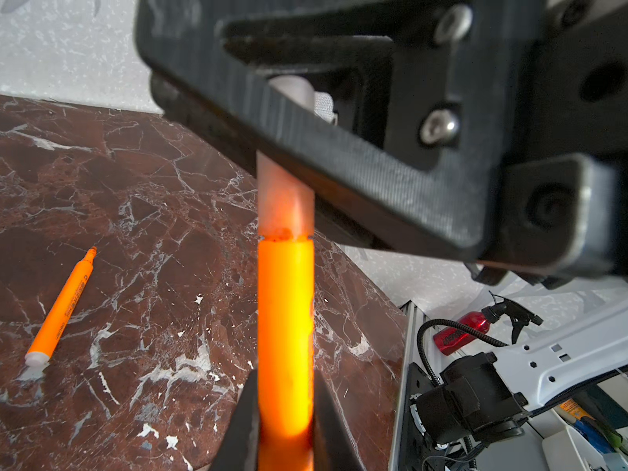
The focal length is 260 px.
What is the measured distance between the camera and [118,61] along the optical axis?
463 millimetres

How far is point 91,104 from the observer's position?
465mm

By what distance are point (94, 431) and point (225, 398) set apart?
113 millimetres

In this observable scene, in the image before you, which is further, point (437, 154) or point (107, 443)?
point (107, 443)

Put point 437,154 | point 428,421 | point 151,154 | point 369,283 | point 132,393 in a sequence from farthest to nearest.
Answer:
point 369,283, point 151,154, point 428,421, point 132,393, point 437,154

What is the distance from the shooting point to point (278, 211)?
2.51 inches

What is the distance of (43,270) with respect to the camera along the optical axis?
9.22 inches

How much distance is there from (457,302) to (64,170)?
83.8 centimetres

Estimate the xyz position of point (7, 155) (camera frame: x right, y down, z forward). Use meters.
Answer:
(-0.371, -0.090, 0.282)

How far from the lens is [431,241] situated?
6.0 cm

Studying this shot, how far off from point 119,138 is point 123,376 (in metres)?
0.379

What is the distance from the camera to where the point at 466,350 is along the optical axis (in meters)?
0.643

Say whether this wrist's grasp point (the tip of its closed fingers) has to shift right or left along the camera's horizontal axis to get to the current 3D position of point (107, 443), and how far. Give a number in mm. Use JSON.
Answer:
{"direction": "left", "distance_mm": 152}

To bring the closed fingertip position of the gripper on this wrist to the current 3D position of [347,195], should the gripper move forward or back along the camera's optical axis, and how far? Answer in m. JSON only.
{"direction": "back", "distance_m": 0.035}

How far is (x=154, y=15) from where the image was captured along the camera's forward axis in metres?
0.045

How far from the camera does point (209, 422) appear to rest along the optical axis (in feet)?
0.814

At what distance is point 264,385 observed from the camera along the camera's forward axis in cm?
6.6

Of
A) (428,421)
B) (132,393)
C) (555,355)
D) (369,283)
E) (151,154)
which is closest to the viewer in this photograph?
(132,393)

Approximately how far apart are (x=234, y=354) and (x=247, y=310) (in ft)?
0.213

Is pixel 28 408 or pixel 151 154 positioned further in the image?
pixel 151 154

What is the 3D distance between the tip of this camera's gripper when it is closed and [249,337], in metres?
0.266

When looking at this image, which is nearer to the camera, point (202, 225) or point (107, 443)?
point (107, 443)

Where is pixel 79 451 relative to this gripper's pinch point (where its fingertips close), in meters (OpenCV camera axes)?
(-0.165, 0.100, 0.086)

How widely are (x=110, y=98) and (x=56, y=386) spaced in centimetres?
51.9

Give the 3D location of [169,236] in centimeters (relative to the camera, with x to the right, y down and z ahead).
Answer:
(-20.9, 0.1, 36.1)

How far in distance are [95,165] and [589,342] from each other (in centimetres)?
65.1

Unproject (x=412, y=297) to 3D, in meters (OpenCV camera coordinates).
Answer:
(0.256, 0.154, 0.729)
